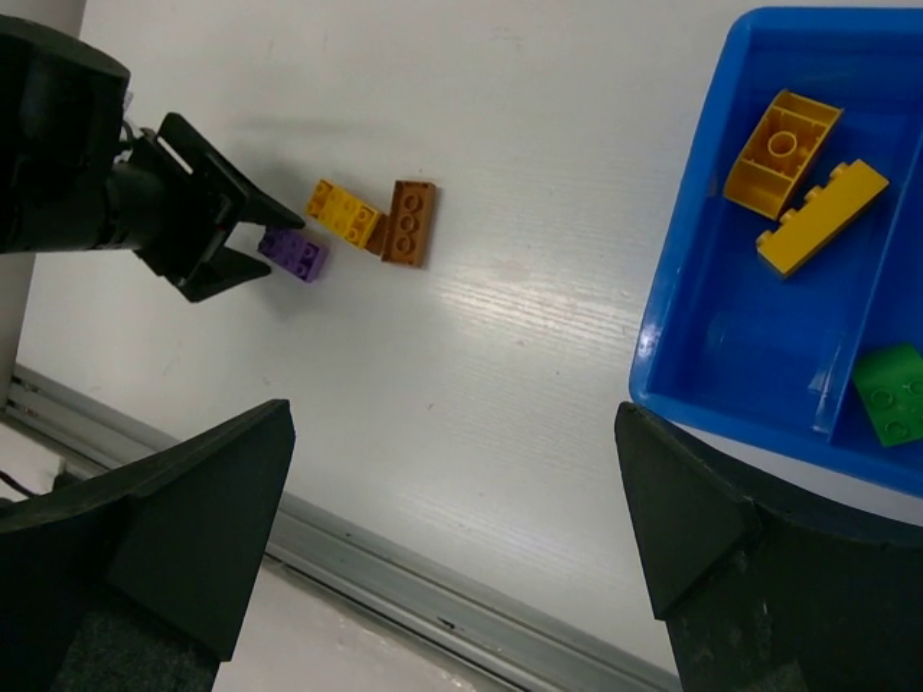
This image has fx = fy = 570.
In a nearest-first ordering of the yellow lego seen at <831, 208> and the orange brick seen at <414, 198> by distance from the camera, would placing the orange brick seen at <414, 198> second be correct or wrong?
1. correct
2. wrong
1. correct
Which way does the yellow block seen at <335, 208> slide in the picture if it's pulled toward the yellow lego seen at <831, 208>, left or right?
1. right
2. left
1. right
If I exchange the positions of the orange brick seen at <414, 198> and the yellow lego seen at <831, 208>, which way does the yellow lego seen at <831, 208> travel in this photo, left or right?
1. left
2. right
1. left
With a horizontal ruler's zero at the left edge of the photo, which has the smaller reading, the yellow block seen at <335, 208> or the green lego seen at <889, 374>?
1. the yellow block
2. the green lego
1. the yellow block
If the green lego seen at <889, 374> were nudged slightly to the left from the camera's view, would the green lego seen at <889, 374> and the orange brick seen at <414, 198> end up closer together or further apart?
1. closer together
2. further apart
1. closer together
